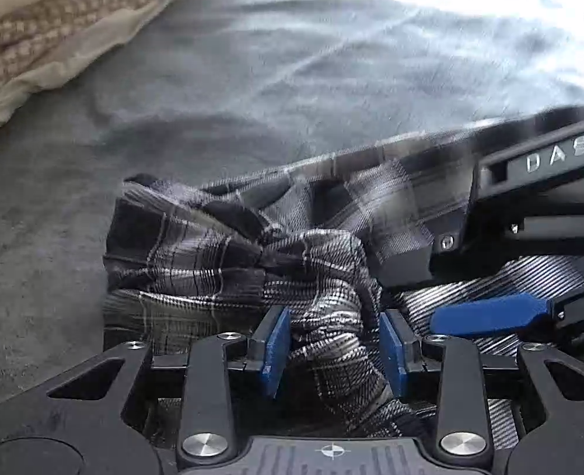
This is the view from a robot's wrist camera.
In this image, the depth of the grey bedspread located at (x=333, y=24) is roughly 366 millimetres.
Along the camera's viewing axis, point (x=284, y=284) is 171 millimetres out.
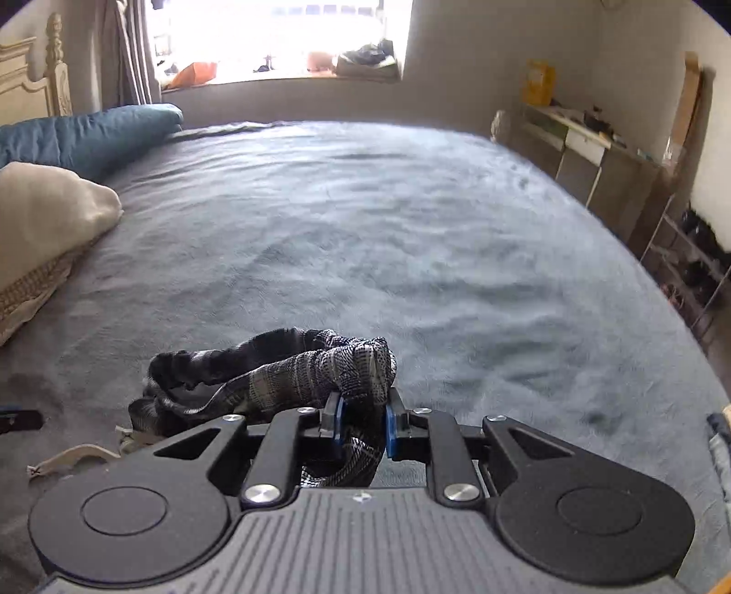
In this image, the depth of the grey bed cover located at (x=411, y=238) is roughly 567 millimetres.
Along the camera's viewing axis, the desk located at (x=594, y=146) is 1140 millimetres out.
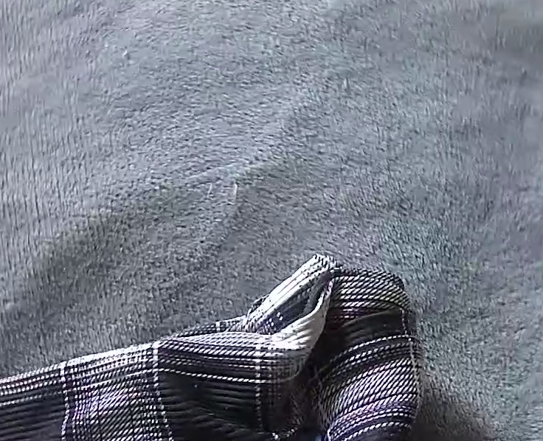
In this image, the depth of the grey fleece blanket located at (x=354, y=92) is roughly 274 millimetres.
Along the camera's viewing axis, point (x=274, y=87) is 275 millimetres out.
